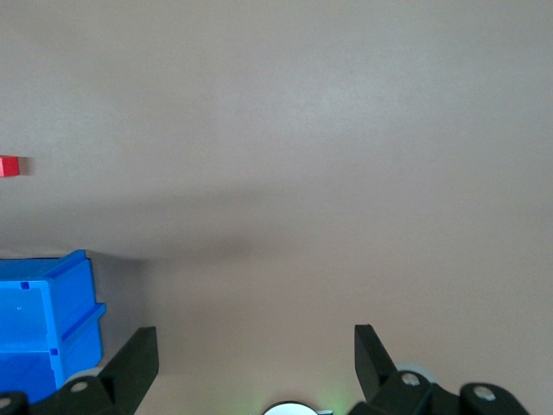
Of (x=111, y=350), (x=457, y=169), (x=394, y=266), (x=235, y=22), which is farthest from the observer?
(x=111, y=350)

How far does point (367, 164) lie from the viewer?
61.9 cm

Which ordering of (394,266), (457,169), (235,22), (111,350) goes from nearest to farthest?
1. (235,22)
2. (457,169)
3. (394,266)
4. (111,350)

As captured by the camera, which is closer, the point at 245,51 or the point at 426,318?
the point at 245,51

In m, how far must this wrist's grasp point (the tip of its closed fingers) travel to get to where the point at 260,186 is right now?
0.480

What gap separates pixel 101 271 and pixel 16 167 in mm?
252

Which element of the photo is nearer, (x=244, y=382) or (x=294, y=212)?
(x=294, y=212)

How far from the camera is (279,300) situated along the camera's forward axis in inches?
26.67

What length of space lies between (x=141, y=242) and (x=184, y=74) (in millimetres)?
329

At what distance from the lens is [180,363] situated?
0.712m

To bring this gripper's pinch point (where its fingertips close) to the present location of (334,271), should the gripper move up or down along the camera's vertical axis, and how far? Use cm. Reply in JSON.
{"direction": "down", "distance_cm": 6.3}

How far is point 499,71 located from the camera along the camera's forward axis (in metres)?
0.581

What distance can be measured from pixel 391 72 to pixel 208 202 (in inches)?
16.07

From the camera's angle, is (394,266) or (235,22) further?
(394,266)

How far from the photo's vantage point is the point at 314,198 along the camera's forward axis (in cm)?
63.4

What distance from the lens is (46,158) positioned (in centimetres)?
63.1

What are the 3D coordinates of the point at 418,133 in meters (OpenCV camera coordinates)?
(0.254, -0.137, 0.605)

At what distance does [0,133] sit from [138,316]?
0.439 meters

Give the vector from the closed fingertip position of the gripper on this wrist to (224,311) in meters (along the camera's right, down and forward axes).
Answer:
(-0.101, 0.151, 0.521)

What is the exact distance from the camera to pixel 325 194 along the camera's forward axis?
2.073 ft

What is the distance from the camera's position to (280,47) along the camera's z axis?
0.582 m

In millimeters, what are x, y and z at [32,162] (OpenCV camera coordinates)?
(-471, -88, 633)

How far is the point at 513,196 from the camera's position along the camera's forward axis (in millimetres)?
624

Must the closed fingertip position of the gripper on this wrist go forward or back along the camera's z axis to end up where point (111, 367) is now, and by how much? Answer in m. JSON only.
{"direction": "back", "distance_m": 0.048}

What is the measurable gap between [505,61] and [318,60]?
32.7cm

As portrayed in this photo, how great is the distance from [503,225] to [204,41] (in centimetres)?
65.0

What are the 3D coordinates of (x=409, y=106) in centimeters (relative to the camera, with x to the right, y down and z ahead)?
(23.5, -18.3, 59.7)
